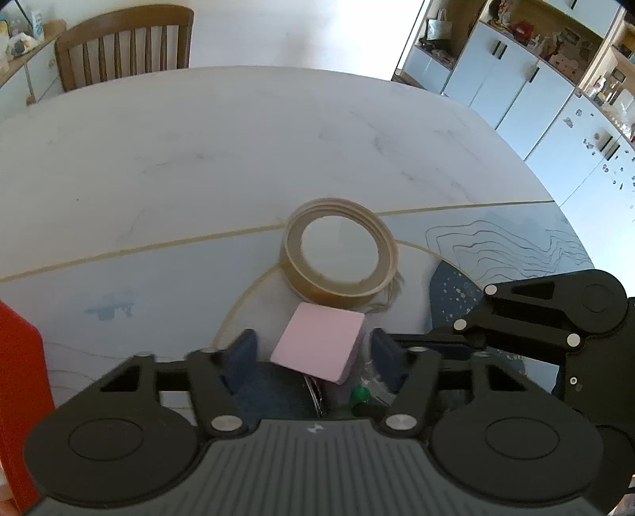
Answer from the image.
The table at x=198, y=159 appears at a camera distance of 233 mm.
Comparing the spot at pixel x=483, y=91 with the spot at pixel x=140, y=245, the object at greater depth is the spot at pixel x=483, y=91.
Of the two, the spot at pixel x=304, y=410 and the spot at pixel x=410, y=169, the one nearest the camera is the spot at pixel x=304, y=410.
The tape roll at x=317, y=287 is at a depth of 173 mm.
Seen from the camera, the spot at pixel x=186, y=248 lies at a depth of 188 mm.
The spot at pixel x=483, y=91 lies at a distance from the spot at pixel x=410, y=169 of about 2240 mm.
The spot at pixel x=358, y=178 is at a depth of 262 mm.
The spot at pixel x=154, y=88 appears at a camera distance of 284 mm.
